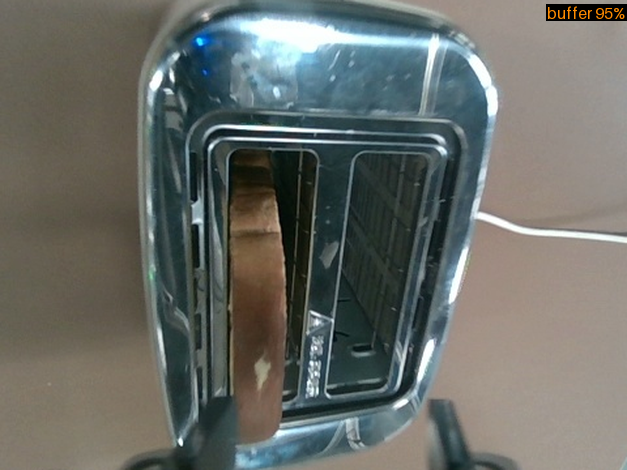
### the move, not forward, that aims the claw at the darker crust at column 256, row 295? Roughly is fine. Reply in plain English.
30mm to the left and 37mm up.

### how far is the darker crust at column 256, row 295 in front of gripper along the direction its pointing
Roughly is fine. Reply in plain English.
Around 24mm forward.

